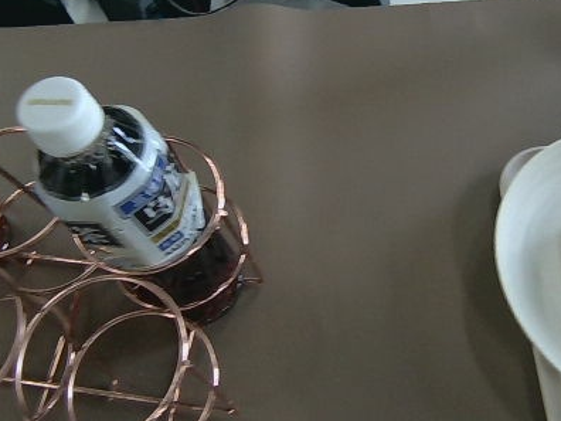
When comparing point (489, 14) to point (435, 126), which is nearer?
point (435, 126)

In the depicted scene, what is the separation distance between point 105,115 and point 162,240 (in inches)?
2.88

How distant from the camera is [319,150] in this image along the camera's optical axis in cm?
46.7

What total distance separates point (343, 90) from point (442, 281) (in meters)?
0.160

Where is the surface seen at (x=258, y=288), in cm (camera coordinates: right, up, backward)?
(-1.4, -5.1, -43.5)

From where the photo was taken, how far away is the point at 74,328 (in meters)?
0.446

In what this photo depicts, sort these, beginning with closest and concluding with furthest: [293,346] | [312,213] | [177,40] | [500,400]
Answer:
[500,400] → [293,346] → [312,213] → [177,40]

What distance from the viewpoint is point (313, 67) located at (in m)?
0.494

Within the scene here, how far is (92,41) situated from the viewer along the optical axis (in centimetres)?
53.2

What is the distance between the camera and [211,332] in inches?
16.96

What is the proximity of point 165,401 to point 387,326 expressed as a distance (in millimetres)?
141

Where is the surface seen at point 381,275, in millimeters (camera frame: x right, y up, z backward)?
(66, -42, -426)

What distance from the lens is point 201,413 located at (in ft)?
1.357

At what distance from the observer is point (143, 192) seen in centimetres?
30.8

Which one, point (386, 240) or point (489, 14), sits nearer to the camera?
point (386, 240)

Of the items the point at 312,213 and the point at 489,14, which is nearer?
the point at 312,213

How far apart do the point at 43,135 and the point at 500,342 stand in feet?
0.934

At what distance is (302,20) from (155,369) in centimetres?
28.0

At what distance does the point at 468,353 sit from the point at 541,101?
0.189 m

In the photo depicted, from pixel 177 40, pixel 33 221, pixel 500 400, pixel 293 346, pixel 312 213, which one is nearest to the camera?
pixel 500 400

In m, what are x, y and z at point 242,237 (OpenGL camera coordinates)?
(-0.025, -0.018, -0.444)

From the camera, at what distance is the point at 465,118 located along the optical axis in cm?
45.9

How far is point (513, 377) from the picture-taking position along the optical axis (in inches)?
15.38
